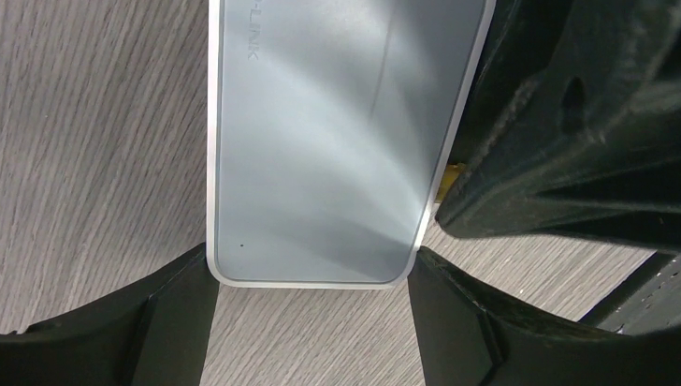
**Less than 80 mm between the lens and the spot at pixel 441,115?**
no

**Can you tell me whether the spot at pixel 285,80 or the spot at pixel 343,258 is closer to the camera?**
Closer: the spot at pixel 285,80

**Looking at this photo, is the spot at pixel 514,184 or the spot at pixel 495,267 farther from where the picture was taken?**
The spot at pixel 495,267 is more distant.

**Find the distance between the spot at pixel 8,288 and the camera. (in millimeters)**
Around 139 mm.

